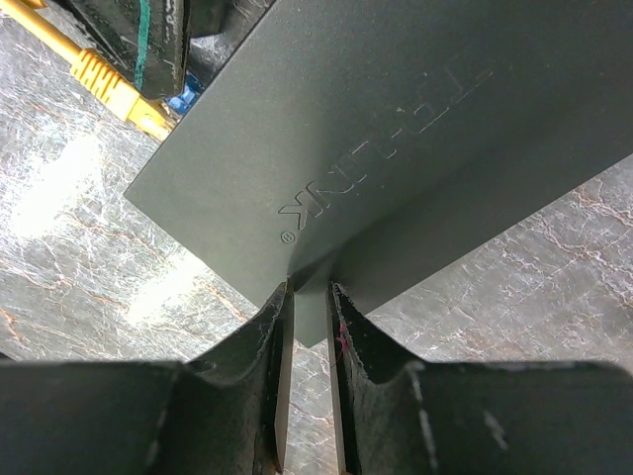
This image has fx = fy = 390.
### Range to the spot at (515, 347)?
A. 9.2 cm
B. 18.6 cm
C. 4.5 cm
B.

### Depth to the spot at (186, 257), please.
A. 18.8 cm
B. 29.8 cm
A.

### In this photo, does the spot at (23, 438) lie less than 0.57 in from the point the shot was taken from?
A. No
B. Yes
A.

